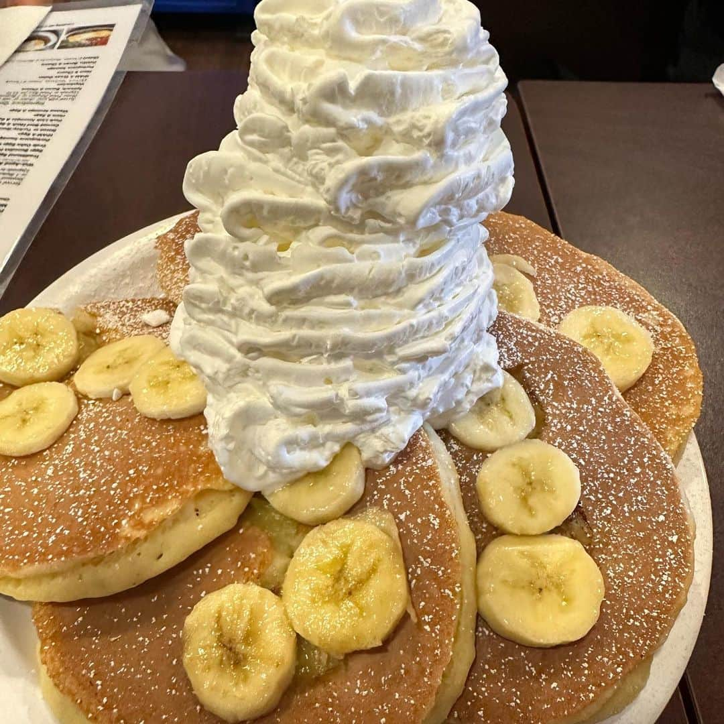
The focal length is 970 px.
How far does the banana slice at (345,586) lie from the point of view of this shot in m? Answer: approximately 0.212 m
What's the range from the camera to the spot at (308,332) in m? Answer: approximately 0.211 m
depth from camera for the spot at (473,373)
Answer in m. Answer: approximately 0.234 m
